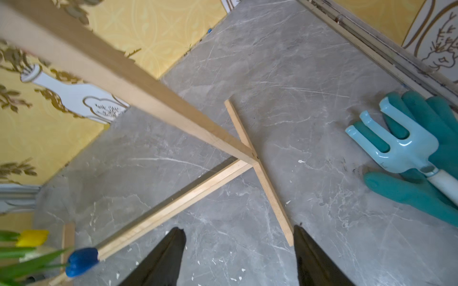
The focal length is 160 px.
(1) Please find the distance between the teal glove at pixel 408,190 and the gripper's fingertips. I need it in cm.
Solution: 23.9 cm.
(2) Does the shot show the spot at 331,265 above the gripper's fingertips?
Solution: No.
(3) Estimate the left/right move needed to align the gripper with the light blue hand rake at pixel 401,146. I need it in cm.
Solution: 23.1 cm to the right.
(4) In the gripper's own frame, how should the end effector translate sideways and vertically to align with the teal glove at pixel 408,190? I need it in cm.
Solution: 21.5 cm to the right, then 4.9 cm down.
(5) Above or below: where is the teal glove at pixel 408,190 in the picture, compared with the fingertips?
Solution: Above.
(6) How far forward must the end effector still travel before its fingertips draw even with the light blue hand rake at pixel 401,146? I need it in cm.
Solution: 13.9 cm.
